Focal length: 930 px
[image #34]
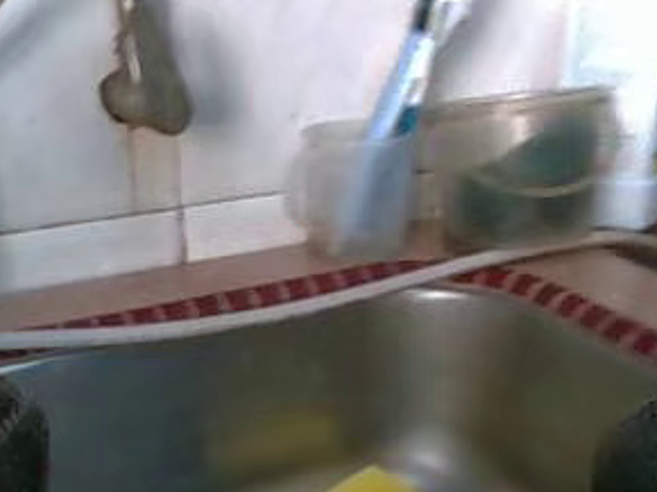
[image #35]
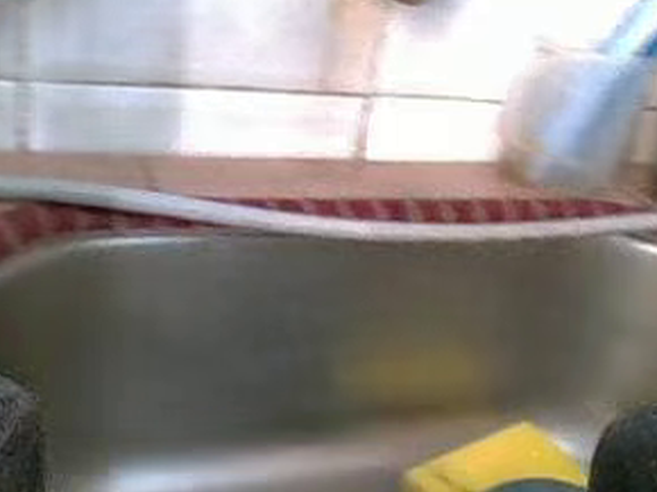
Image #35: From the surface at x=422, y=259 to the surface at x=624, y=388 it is 6.1 inches.
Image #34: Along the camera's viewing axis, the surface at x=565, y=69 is 25.5 inches out.
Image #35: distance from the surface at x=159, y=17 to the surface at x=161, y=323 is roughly 6.1 inches
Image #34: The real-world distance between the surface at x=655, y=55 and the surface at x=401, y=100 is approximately 6.8 inches.
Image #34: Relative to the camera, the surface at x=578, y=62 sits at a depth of 25.2 inches.
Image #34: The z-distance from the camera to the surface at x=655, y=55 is 24.2 inches.
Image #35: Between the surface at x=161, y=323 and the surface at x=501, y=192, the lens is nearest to the surface at x=161, y=323.
